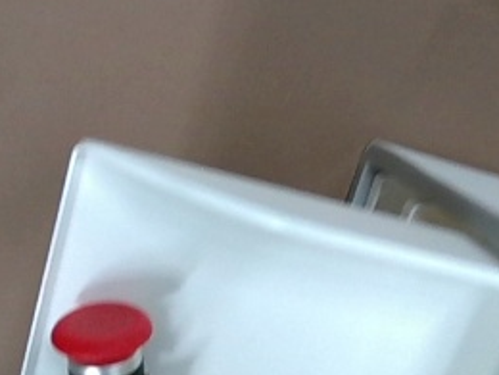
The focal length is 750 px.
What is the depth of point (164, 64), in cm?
42.5
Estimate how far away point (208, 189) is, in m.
0.248
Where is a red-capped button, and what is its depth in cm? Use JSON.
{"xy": [96, 333], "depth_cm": 27.9}
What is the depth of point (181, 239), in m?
0.295
